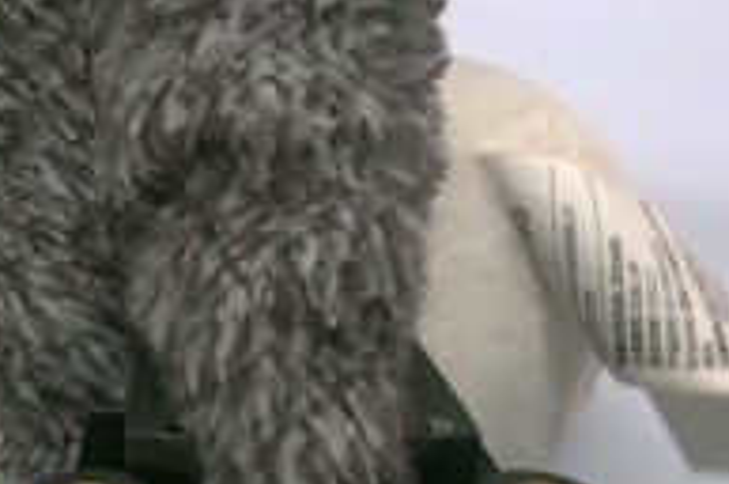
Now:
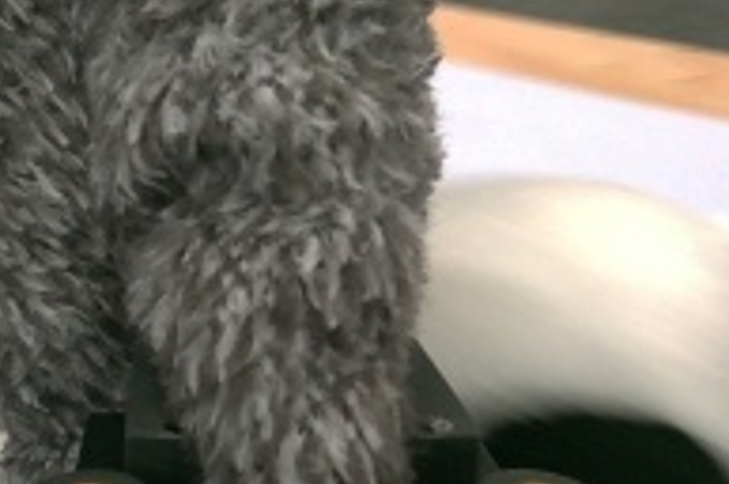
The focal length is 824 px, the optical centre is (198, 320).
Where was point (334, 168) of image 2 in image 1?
moved
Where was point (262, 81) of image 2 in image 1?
moved
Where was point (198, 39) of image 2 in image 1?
moved
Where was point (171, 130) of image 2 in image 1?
moved
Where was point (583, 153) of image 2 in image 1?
out of view
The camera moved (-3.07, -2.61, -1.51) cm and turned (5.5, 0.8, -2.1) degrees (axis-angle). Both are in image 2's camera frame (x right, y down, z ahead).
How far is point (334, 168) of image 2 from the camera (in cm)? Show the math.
In image 1: it moved, so can't triangulate
Depth by eye: about 7.5 cm
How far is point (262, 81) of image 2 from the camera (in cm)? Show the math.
In image 1: it moved, so can't triangulate
Depth by eye: about 7.5 cm
